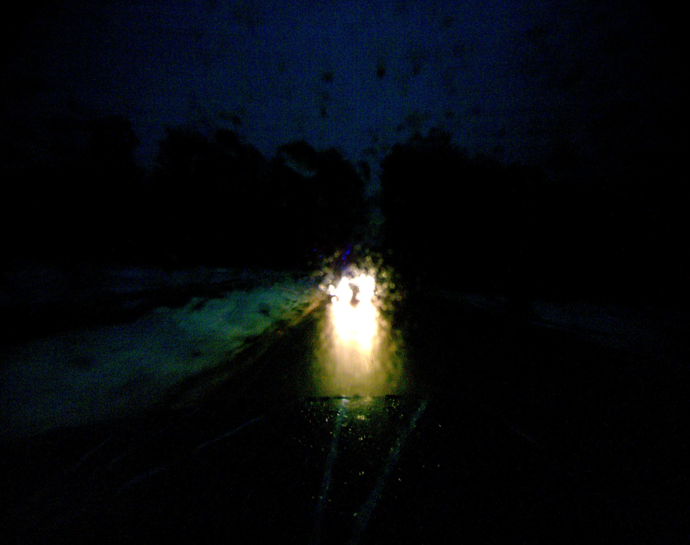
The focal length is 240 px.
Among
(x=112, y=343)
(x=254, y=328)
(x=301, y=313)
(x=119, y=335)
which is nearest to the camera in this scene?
(x=112, y=343)

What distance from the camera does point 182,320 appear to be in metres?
5.02

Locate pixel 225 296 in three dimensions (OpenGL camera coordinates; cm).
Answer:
(-376, -67, -752)

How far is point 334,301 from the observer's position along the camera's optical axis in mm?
14067

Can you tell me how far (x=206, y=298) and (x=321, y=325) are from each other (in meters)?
3.38

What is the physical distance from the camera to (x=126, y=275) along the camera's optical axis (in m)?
10.1

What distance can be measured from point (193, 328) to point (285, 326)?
8.73 feet

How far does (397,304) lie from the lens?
479 inches

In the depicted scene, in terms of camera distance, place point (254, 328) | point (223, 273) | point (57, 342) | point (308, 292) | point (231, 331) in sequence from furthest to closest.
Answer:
point (223, 273) → point (308, 292) → point (254, 328) → point (231, 331) → point (57, 342)

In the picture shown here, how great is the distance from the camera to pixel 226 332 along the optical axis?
17.1ft

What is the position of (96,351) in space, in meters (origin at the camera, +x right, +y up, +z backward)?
(-3.38, -1.03, -3.27)

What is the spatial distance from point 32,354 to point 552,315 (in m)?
20.5

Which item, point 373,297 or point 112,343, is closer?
point 112,343

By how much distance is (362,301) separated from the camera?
44.7ft

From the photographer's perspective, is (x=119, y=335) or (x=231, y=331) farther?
(x=231, y=331)

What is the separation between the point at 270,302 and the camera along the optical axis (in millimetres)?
8810

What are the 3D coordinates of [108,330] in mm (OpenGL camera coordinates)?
(-3712, -868, -3777)

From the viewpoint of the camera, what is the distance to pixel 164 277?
34.6 ft

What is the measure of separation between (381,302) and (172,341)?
33.7ft

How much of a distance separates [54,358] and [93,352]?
1.15ft

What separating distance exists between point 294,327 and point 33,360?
5120 mm

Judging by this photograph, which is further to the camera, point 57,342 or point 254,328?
point 254,328

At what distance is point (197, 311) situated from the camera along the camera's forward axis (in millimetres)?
5651
